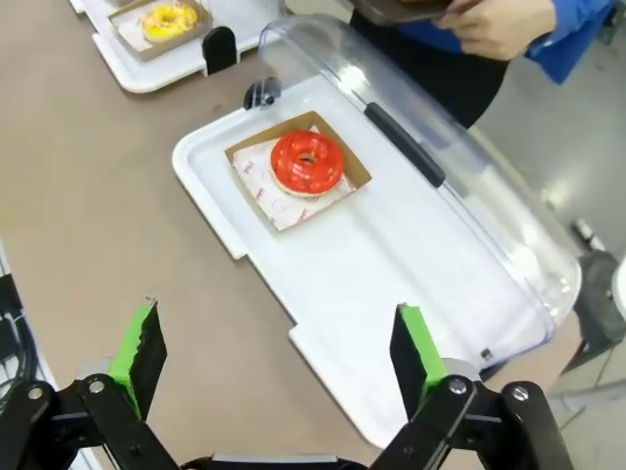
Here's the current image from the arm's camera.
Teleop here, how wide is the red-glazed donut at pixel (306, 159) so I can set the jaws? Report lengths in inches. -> 3.6 in
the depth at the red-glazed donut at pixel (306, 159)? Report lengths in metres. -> 0.524 m
